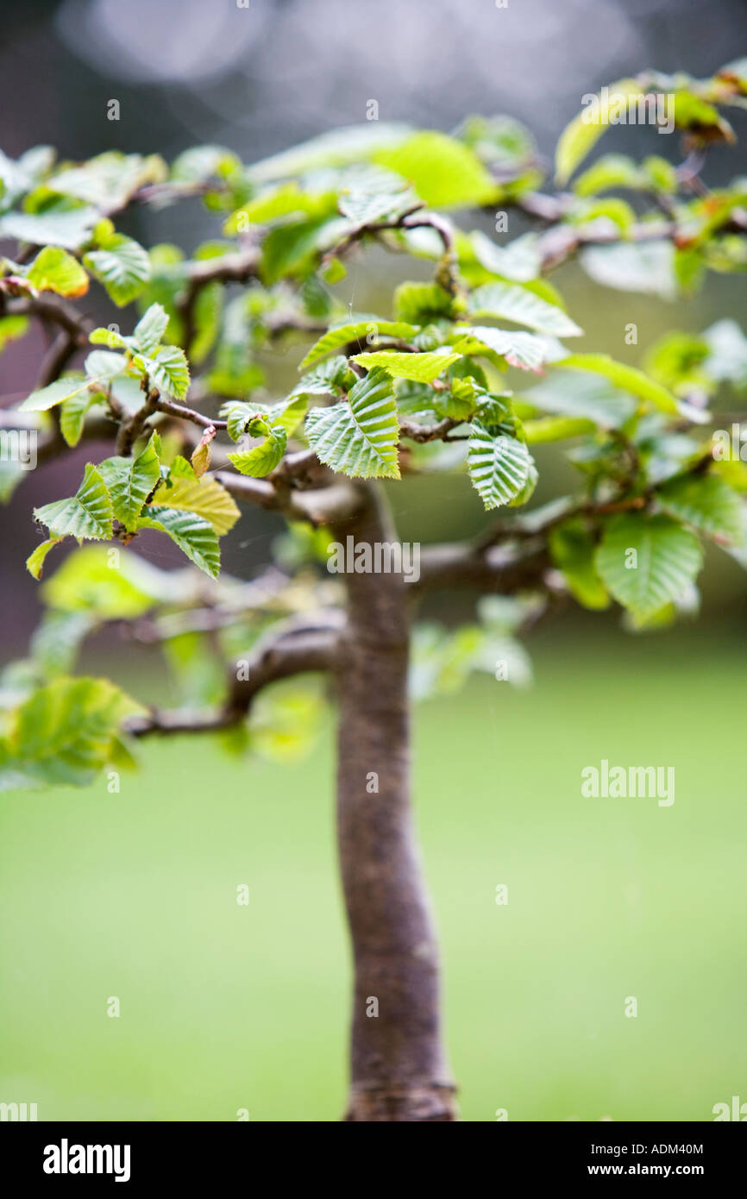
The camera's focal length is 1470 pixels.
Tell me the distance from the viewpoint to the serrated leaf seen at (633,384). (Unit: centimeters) about 45.0 centimeters
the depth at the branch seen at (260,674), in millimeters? about 554 millimeters
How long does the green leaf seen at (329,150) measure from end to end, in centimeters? about 5.7 centimeters
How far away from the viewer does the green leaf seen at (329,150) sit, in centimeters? about 49.3 centimeters
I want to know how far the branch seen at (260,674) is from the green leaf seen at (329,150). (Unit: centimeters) about 19.1 centimeters
